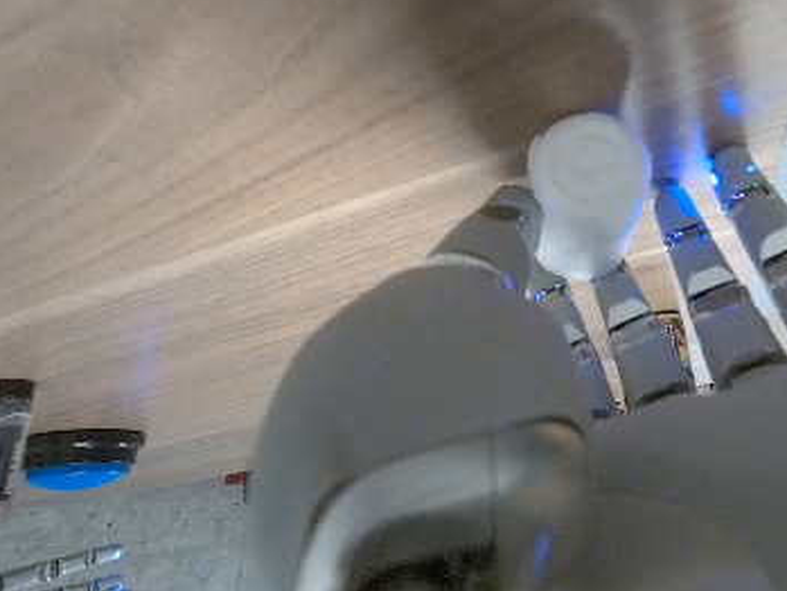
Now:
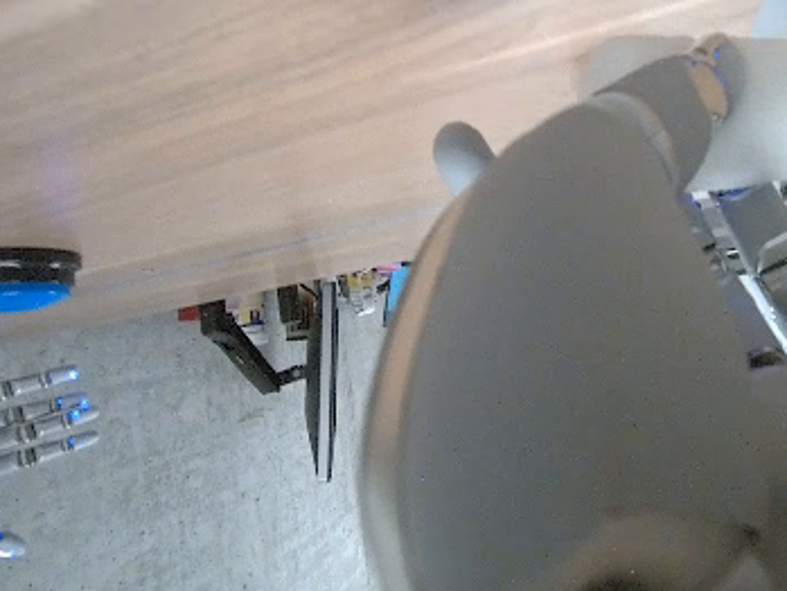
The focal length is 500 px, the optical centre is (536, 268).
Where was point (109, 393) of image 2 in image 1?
[144, 562]
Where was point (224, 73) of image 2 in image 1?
[288, 306]
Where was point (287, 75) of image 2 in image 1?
[340, 305]
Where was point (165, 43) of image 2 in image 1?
[243, 290]
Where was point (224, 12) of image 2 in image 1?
[292, 269]
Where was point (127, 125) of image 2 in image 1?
[204, 342]
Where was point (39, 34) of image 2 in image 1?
[147, 290]
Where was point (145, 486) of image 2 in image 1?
out of view
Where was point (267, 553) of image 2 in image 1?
out of view
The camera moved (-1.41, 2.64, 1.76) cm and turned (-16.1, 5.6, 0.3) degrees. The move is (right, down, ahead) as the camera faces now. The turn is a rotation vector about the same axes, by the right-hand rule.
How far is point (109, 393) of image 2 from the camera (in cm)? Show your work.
Same point in image 1: (144, 562)
Lens distortion: small, but non-square pixels can throw off triangulation
Depth by eye ≈ 110.2 cm
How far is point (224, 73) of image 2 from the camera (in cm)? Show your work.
Same point in image 1: (288, 306)
Lens distortion: small, but non-square pixels can throw off triangulation
Depth by eye ≈ 21.1 cm
